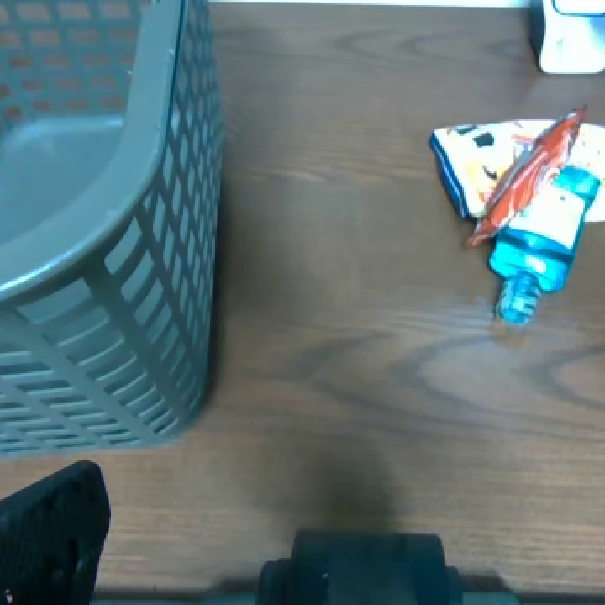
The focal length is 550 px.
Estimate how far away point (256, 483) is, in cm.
40.0
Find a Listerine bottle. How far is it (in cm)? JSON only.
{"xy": [531, 261], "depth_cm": 47.3}
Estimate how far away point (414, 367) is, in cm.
45.3
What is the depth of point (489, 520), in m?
0.391
